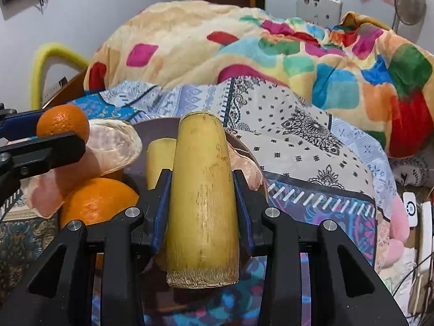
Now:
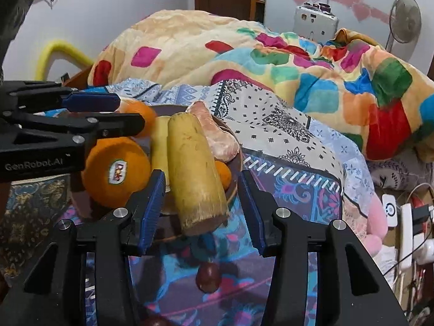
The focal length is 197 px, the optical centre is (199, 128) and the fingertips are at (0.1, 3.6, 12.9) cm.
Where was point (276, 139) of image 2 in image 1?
[304, 156]
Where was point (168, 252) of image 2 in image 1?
[181, 311]
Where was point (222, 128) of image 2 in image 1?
[239, 151]
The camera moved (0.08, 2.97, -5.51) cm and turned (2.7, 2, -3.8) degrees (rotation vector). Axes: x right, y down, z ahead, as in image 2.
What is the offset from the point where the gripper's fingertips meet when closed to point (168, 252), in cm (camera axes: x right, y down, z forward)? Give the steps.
Match in image 1: (181, 311)
Lens distortion: too large to triangulate
Depth: about 14.4 cm
Right of the camera: about -2.7 cm
Down from the camera: about 10.7 cm
Offset = (right, down, depth) - fingertips = (-2.7, 10.7, 14.4) - (0.1, 3.6, 12.9) = (-2.8, 7.1, 1.5) cm
Would the fingertips close on that exact spot? no
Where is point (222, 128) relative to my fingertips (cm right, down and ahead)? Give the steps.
Match in image 1: (239, 151)
Lens distortion: small
With the camera's turn undone = (239, 151) rotated by (-2.7, -2, 3.8) degrees = (230, 163)
Shift in y = 163 - 128 = 35 px
Pixels from centre = 163 - 128 = 35 px
Depth = (focal length * move down - pixels from centre * move ahead) / shift = (197 * 2.97 - 35 * (-5.51)) / 35 = (585.09 - (-192.85)) / 35 = 777.94 / 35 = 22.2 cm
Right of the camera = (x - centre x) * depth / focal length = (222 - 199) * 22.2 / 197 = 2.6 cm
Down from the camera = (y - centre y) * depth / focal length = (128 - 128) * 22.2 / 197 = 0.0 cm
Offset = (right, down, depth) - fingertips = (2.6, 0.0, 22.2) - (0.1, 3.6, 12.9) = (2.5, -3.6, 9.3) cm
Would the fingertips close on that exact spot? no
